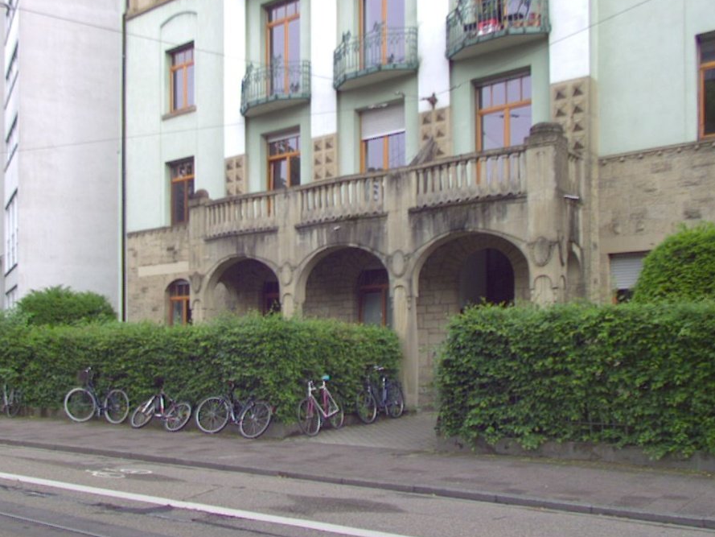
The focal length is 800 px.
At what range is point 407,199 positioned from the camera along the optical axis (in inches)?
680

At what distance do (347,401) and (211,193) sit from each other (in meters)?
10.3

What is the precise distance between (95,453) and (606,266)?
10646 mm

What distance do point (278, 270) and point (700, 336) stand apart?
10841mm

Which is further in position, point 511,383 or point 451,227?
point 451,227

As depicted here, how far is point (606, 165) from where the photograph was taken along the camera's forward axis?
56.3ft

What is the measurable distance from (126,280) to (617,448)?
60.1ft

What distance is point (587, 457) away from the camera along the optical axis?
10.7 meters

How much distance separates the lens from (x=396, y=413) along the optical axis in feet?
54.8

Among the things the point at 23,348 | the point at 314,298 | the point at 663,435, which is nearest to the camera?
the point at 663,435

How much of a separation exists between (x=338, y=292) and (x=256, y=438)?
21.7ft

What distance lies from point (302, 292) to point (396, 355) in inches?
132

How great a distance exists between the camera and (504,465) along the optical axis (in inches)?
431

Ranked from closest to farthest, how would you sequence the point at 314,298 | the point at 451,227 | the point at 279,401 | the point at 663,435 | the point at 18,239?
the point at 663,435 < the point at 279,401 < the point at 451,227 < the point at 314,298 < the point at 18,239

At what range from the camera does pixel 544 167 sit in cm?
1572

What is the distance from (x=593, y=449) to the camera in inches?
422

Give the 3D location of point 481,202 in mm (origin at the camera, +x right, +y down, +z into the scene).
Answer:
(2381, -1227, 16311)

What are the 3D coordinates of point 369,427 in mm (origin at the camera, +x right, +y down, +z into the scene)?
(234, 3040, 15789)

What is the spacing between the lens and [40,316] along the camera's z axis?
65.0 ft

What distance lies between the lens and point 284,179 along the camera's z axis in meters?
24.6

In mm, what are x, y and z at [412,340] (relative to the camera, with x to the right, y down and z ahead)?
(1129, 1473, 17037)

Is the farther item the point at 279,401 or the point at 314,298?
the point at 314,298
